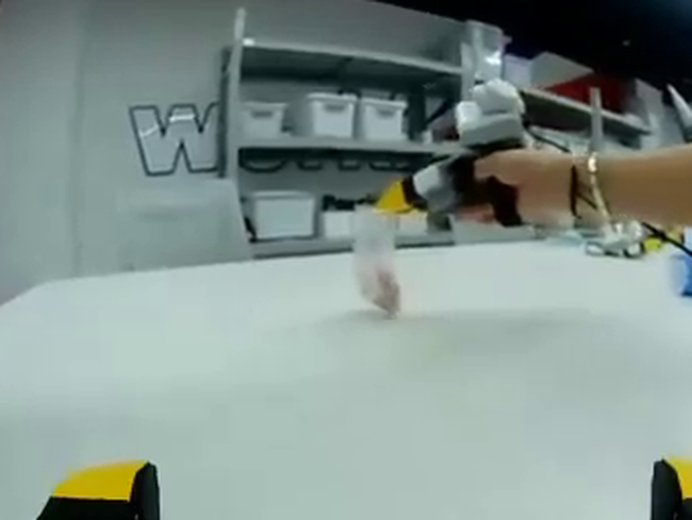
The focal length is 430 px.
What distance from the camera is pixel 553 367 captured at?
32.2cm

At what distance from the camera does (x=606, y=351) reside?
1.134 ft

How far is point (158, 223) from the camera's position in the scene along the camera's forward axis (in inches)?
52.57

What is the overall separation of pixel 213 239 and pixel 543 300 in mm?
1140

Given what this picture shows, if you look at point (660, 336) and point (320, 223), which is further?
point (320, 223)

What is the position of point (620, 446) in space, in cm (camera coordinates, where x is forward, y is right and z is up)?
(18.8, 15.2, -10.5)

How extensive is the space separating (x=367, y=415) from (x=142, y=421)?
0.500 feet

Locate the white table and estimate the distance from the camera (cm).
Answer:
(355, 464), 20.8 cm

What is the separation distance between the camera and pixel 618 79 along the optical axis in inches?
159.58

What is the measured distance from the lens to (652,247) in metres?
1.019

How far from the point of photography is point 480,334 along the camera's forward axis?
428 mm

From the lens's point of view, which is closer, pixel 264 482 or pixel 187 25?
pixel 264 482

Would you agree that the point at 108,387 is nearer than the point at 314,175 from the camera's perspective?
Yes

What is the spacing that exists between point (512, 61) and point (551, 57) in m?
1.291

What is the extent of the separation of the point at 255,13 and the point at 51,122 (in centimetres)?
163.3

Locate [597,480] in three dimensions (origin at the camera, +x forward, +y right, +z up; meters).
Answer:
(0.163, 0.121, -0.109)

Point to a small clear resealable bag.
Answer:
[381, 272]

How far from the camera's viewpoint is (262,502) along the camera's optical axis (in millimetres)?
175

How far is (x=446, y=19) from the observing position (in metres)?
3.379
